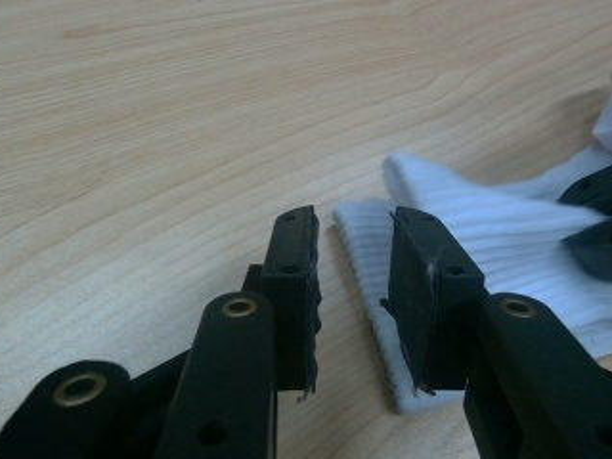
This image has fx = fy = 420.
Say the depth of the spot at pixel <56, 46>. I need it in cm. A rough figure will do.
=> 19
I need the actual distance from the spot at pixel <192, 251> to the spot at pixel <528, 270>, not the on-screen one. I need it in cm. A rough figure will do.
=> 10
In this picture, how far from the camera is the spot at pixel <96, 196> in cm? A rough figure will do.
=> 15
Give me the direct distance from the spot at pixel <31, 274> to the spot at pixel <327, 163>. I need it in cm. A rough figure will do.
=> 11
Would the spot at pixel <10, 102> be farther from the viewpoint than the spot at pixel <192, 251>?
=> Yes
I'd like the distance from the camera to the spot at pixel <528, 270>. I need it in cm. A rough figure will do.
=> 11
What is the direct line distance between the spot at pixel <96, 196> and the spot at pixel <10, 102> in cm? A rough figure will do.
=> 6
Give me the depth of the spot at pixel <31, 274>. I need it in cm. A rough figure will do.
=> 13
